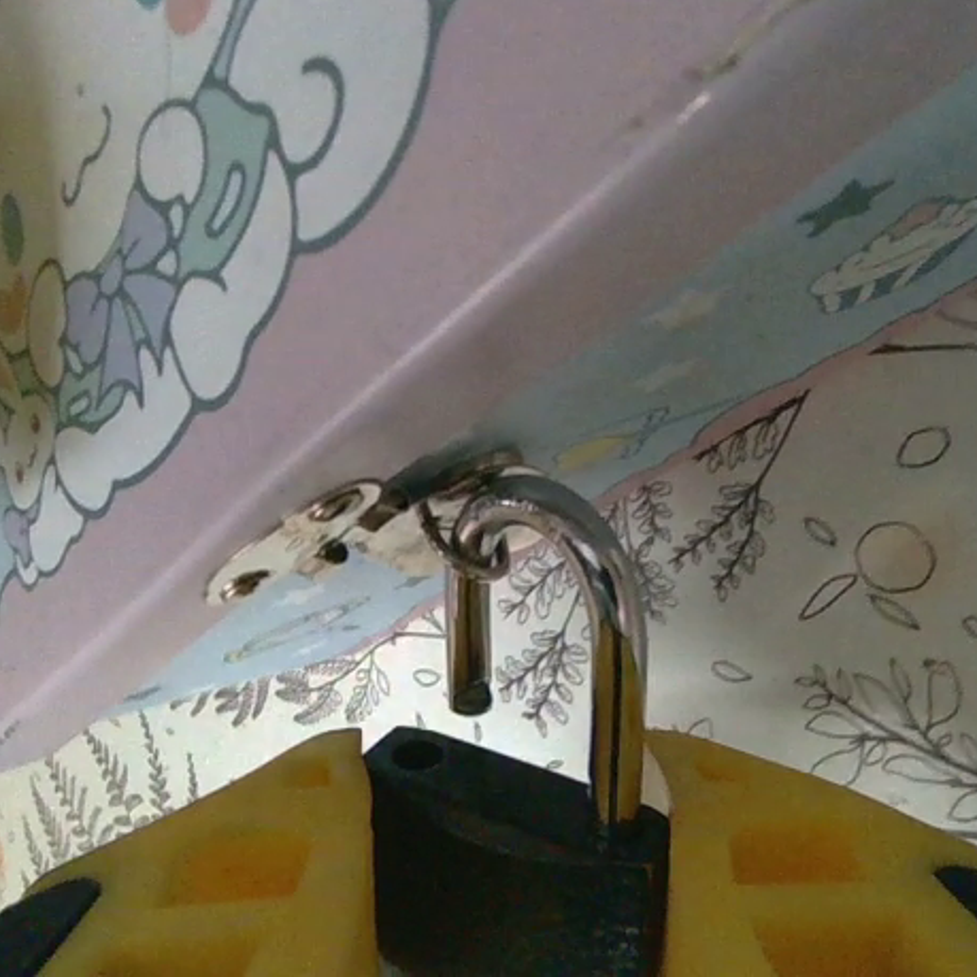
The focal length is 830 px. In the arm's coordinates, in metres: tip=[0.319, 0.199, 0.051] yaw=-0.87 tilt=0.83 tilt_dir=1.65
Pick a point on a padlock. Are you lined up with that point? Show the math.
Padlock: at (520, 869)
Where the gripper would land if lowered straight down: (683, 708)
Error right in the image ~ 0.016 m (measured in the arm's xy plane; from this camera angle, the point appears left of the landing spot)
Error up in the image ~ 0.001 m
Image right, in the arm's axes = (cos(yaw), sin(yaw)) = (cos(-0.87), sin(-0.87)) = (0.645, -0.764)
Image up, in the arm's axes = (-sin(yaw), cos(yaw)) = (0.764, 0.645)
Move = error right * image right + error up * image up = 0.016 * (0.645, -0.764) + 0.001 * (0.764, 0.645) = (0.011, -0.012) m
New position = tip + move = (0.319, 0.199) + (0.011, -0.012) = (0.330, 0.187) m
Length of the move = sqrt(0.011**2 + (-0.012)**2) = 0.016 m
Lined up (within 0.02 m)? 0.016 < 0.02, so yes
